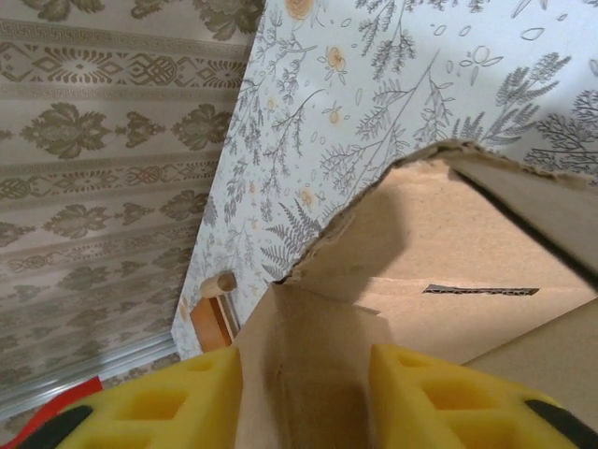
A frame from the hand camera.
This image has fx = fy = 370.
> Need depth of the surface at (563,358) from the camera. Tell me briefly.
Estimated at 156 mm.
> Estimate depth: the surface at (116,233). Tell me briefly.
About 500 mm from the camera.
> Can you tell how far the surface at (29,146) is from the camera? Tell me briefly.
About 338 mm.
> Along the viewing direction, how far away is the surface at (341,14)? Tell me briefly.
Estimated at 256 mm.
